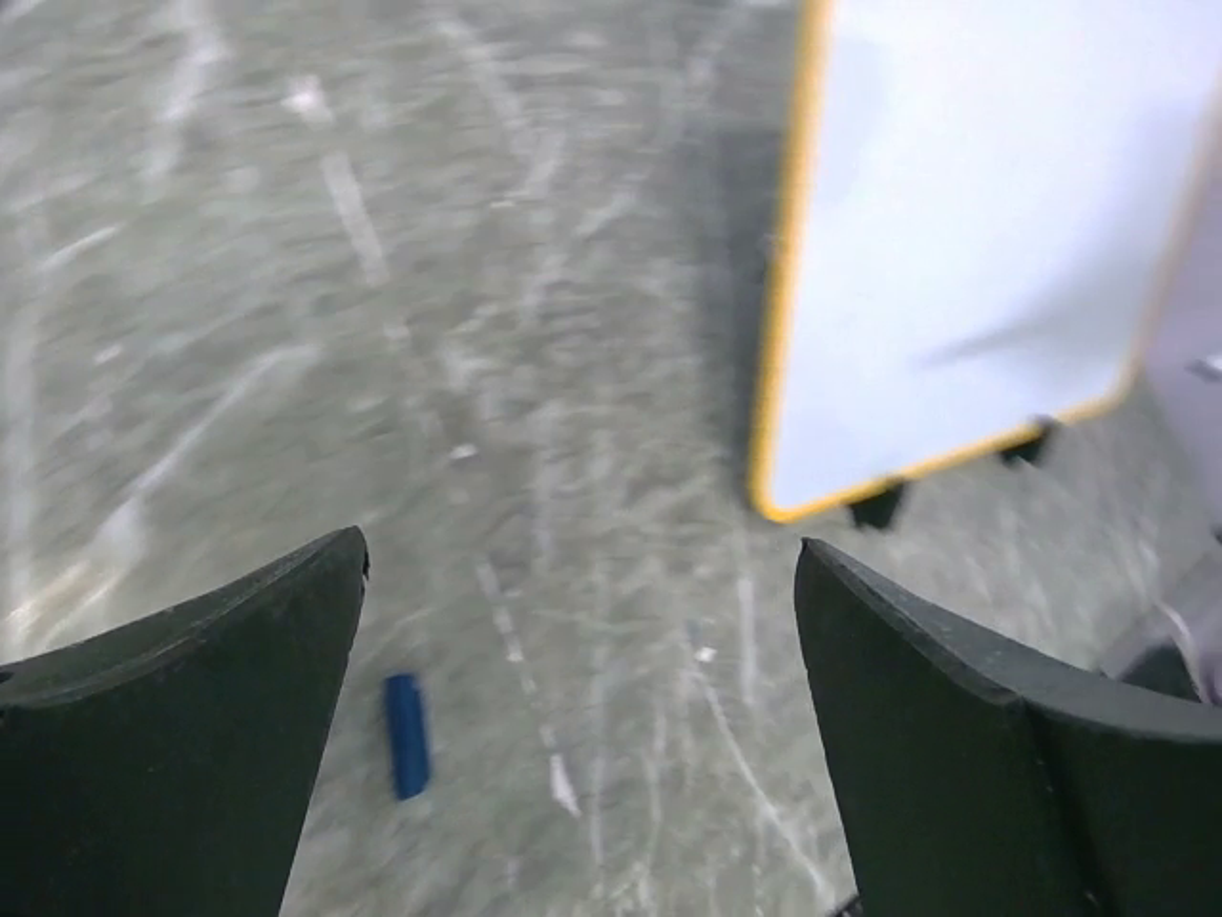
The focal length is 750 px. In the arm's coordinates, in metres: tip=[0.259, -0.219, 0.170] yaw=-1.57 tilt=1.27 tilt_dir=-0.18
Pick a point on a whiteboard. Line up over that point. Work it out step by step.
Whiteboard: pixel (990, 163)
Going straight down, the gripper lands at: (388, 630)
Offset right in the image ≈ 0.216 m
Offset up in the image ≈ 0.210 m
Image right, in the arm's axes = (cos(yaw), sin(yaw)) = (cos(-1.57), sin(-1.57)) = (0.001, -1.000)
Image up, in the arm's axes = (-sin(yaw), cos(yaw)) = (1.000, 0.001)
Move = offset right × image right + offset up × image up = 0.216 × (0.001, -1.000) + 0.210 × (1.000, 0.001) = (0.210, -0.216) m
Target = tip + move = (0.259, -0.219) + (0.210, -0.216) = (0.469, -0.435) m
Length of the move = √(0.210² + (-0.216)²) = 0.301 m
Lined up to begin with (within 0.02 m)? 0.301 ≥ 0.02, so no
